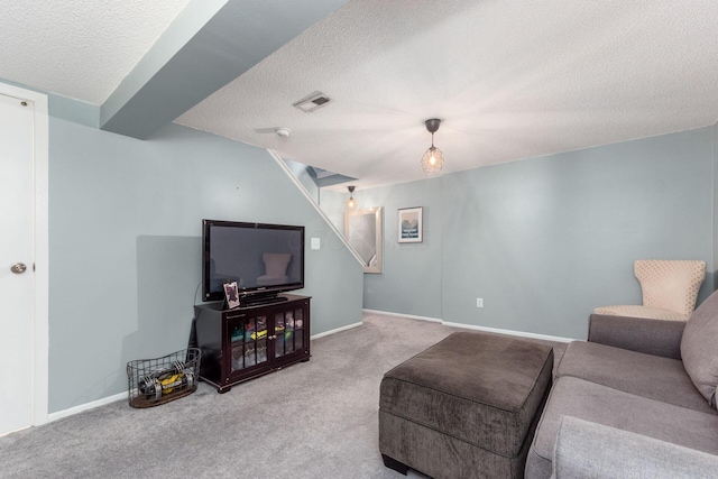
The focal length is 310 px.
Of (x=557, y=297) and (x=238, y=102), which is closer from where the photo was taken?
(x=238, y=102)

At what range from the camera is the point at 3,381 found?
6.12 ft

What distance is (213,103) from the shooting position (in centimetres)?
232

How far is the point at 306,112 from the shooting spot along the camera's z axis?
2.50 meters

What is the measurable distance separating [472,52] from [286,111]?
1.42 meters

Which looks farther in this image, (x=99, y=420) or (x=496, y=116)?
(x=496, y=116)

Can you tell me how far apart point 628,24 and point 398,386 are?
205cm

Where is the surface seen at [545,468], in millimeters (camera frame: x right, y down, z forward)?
(597, 731, 1001)

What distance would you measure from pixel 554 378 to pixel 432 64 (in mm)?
1864

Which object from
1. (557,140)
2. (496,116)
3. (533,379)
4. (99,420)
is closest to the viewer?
(533,379)

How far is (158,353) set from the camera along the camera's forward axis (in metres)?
2.48

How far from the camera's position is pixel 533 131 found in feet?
9.46

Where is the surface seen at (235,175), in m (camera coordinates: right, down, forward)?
(-1.21, -0.62, 3.05)

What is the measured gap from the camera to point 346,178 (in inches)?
192

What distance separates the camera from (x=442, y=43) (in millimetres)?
1646

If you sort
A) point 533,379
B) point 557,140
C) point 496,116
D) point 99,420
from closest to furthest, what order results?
1. point 533,379
2. point 99,420
3. point 496,116
4. point 557,140

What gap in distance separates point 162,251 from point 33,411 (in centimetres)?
121

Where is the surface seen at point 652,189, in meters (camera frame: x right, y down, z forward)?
(2.87, -0.49, 3.07)

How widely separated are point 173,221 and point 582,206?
4069mm

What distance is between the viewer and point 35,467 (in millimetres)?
1566

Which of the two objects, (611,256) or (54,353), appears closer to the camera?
(54,353)

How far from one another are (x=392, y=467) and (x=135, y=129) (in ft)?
8.75

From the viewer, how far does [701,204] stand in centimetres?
285
